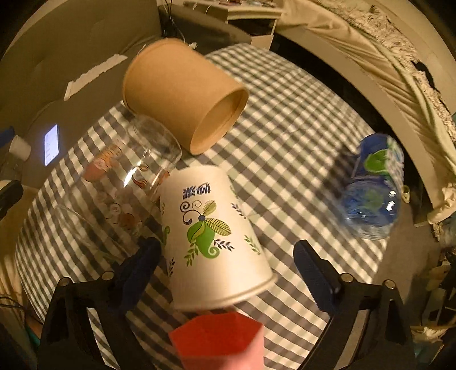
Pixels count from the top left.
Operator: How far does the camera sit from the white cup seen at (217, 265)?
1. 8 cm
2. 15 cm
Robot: 1
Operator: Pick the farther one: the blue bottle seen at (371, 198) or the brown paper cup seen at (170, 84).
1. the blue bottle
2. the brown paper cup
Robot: 1
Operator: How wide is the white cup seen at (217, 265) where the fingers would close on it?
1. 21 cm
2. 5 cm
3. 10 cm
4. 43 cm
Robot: 2
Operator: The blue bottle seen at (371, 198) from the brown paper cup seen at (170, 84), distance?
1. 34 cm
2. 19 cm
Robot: 2
